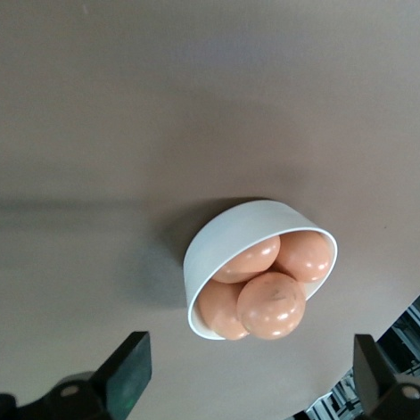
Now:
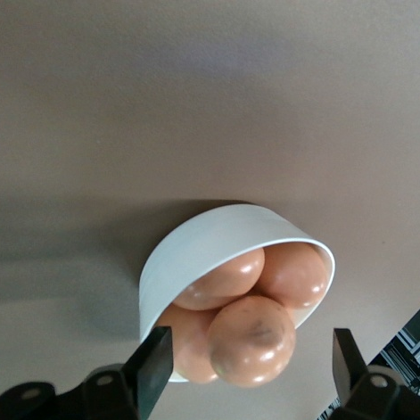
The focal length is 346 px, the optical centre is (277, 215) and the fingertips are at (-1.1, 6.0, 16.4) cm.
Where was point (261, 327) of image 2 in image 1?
[278, 294]
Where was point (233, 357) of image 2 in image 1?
[257, 316]
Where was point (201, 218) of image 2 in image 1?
[229, 212]
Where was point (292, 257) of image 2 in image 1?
[302, 242]
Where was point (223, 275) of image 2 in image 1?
[248, 257]
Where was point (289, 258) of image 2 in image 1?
[300, 242]
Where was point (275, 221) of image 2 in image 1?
[288, 214]
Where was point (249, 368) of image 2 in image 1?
[269, 325]
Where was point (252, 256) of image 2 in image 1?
[271, 241]
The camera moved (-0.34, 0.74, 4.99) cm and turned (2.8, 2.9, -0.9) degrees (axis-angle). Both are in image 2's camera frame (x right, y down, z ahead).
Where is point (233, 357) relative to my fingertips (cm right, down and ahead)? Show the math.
In image 1: (257, 316)
Lens distortion: small
Without the rotation = (257, 316) rotated by (-2.8, -2.9, 0.9) degrees = (237, 335)
Disparity in y = 335 - 357 = -22 px
Pixels from centre = 335 - 215 = 120 px
Depth = (focal length * move down - pixels from centre * move ahead) / disparity = (346 * 0.74 - 120 * 4.99) / (-22) = (256.04 - 598.8) / (-22) = -342.76 / (-22) = 15.6 cm
Right of the camera = (x - centre x) * depth / focal length = (233 - 277) * 15.6 / 346 = -2.0 cm
Down from the camera = (y - centre y) * depth / focal length = (357 - 215) * 15.6 / 346 = 6.4 cm
Offset = (right, down, depth) - fingertips = (-2.0, 6.4, 15.6) - (-1.1, 6.0, 16.4) = (-0.9, 0.4, -0.8) cm
Would the fingertips close on that exact spot? yes
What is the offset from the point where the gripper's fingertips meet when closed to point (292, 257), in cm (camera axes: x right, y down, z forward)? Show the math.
In image 1: (302, 242)
Lens distortion: small
Without the rotation = (302, 242) rotated by (-2.8, -2.9, 0.9) degrees = (284, 259)
Disparity in x = 284 - 292 = -8 px, too small to triangulate
Depth ~ 19.2 cm
Right of the camera = (x - centre x) * depth / focal length = (292 - 277) * 19.2 / 346 = 0.8 cm
Down from the camera = (y - centre y) * depth / focal length = (257 - 215) * 19.2 / 346 = 2.3 cm
Offset = (right, down, depth) - fingertips = (0.8, 2.3, 19.2) - (-1.1, 6.0, 16.4) = (1.9, -3.7, 2.8) cm
Would the fingertips close on that exact spot? no
